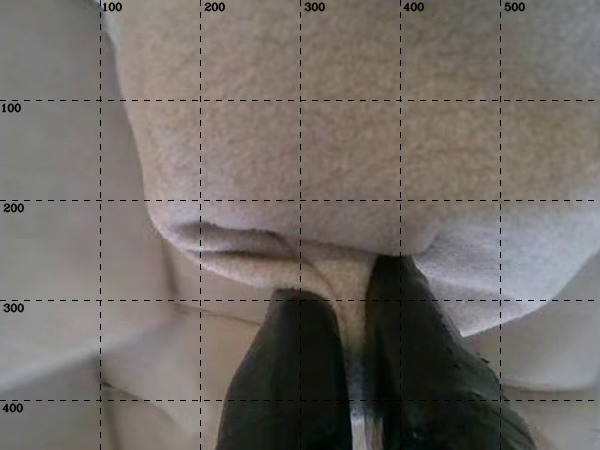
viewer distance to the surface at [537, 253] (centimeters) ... 7.6
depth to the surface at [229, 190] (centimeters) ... 6.9
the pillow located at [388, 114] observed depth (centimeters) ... 6.3
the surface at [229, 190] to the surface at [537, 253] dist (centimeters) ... 5.0
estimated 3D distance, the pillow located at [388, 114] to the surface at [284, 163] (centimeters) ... 1.6
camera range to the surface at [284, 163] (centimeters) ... 6.7
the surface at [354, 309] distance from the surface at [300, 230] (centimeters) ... 1.5
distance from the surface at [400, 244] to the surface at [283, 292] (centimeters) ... 1.9
